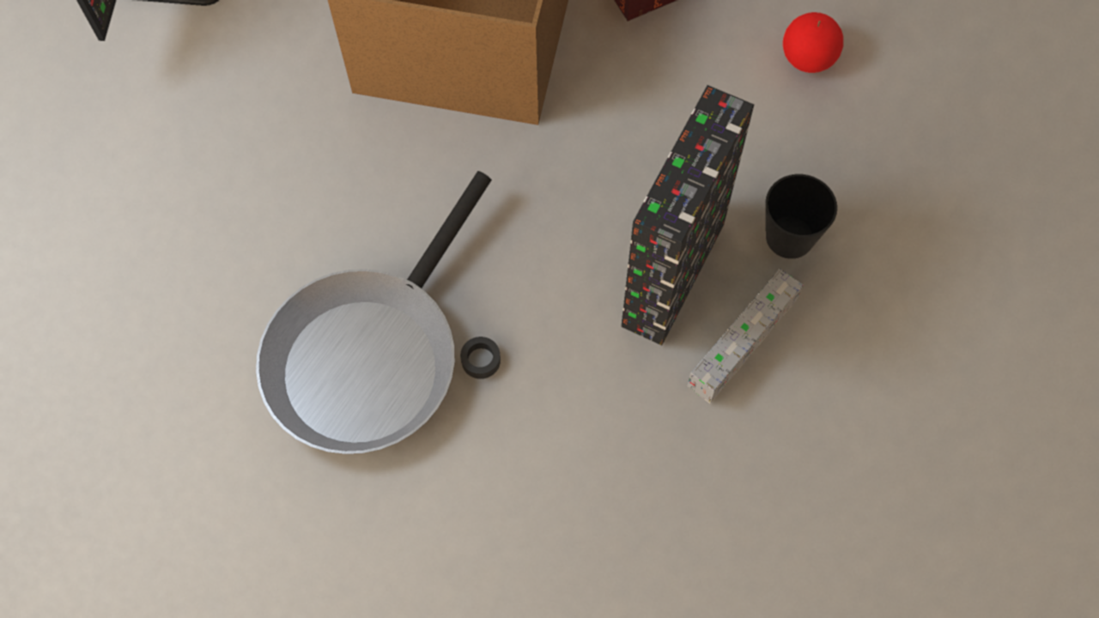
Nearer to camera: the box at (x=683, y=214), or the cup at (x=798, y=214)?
box
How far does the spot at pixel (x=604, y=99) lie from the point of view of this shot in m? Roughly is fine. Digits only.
1.8
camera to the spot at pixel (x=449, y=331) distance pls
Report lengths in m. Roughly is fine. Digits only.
1.6
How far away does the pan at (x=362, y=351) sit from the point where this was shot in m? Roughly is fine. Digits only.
1.6
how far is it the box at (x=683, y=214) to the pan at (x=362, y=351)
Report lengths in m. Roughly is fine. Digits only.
0.5
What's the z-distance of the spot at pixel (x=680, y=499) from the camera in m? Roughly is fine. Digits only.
1.5
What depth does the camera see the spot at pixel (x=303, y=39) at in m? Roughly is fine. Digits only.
1.8
